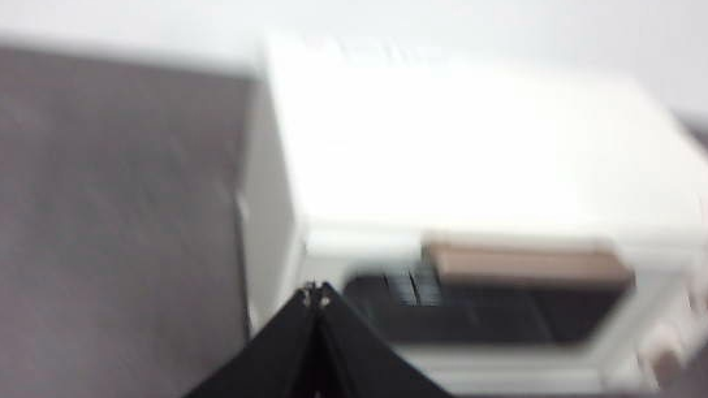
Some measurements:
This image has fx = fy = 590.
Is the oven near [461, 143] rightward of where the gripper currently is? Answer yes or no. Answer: Yes.
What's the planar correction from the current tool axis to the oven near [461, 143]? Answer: 4.0 inches to the right, 2.0 inches down.
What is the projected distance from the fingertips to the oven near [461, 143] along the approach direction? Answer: Around 11.8 inches.
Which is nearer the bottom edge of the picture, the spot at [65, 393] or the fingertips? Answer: The spot at [65, 393].
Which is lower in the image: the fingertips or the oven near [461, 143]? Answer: The fingertips.
